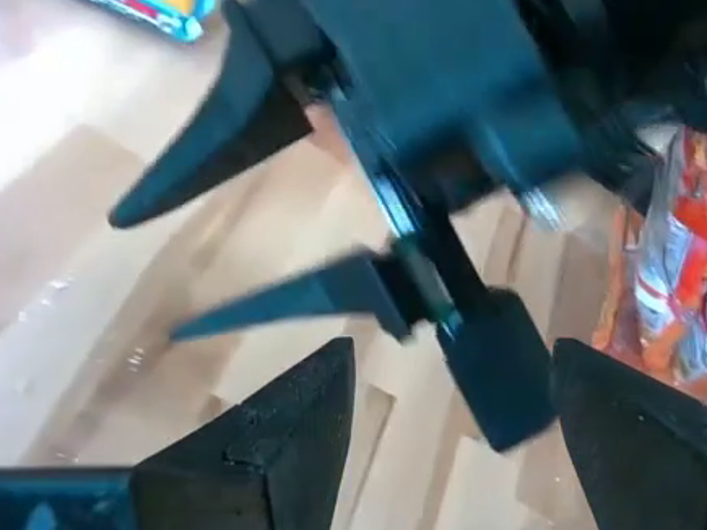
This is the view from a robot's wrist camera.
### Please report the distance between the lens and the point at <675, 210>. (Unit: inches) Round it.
10 in.

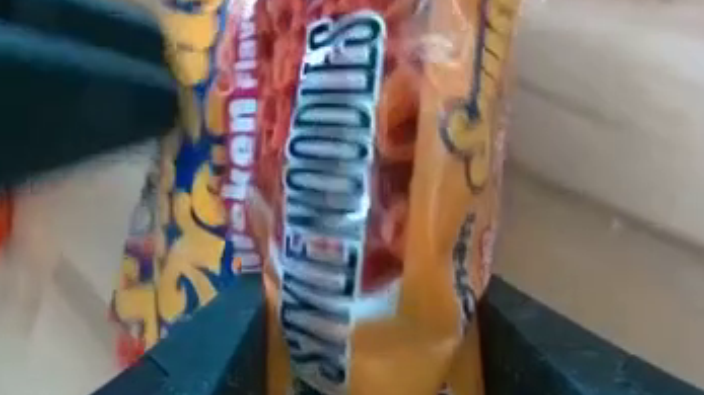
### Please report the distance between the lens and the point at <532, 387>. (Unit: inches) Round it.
3 in.

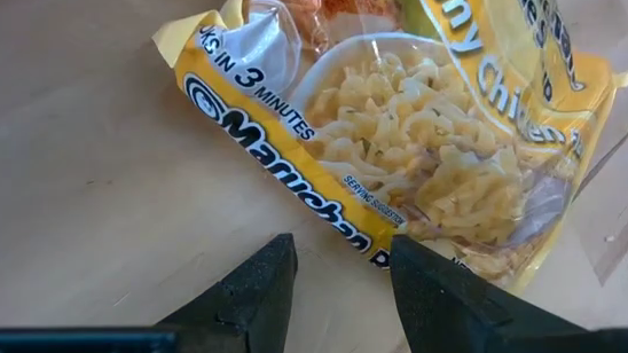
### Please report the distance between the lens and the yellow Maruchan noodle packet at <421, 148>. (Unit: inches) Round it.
4 in.

